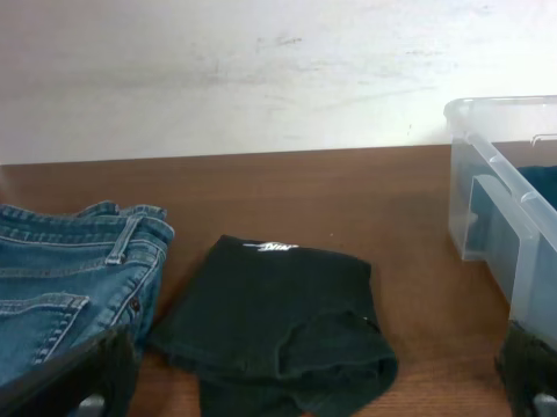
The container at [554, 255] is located 158 mm from the end effector's fingertips.
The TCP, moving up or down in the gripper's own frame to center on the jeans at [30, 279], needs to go 124 mm down.
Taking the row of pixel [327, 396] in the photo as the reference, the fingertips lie above it.
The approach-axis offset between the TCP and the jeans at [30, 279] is 191 mm.
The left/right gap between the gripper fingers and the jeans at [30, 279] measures 253 mm left.
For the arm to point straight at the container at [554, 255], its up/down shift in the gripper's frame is 35 mm down.
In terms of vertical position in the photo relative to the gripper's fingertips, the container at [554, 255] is further up.
